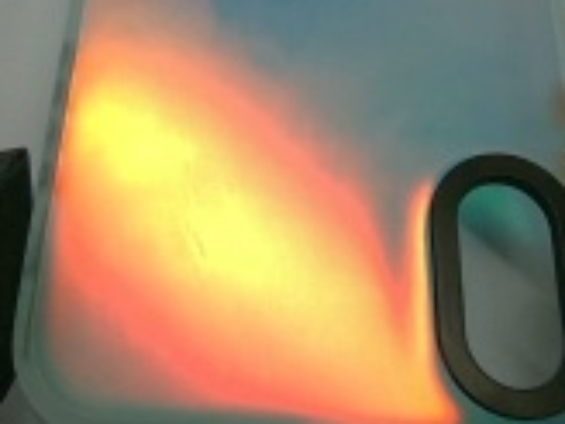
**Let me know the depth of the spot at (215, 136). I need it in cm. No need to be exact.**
Close to 9 centimeters.

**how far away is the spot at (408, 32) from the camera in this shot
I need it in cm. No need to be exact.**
Approximately 10 centimeters.

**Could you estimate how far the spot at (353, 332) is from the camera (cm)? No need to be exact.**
I'd estimate 8 centimeters.

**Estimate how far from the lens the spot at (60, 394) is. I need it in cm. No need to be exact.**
About 8 centimeters.

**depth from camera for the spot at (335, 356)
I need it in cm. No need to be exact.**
It's about 8 centimeters away.

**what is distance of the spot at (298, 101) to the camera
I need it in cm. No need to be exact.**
Maybe 10 centimeters.

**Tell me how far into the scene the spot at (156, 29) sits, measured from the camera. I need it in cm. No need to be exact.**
That's 10 centimeters.

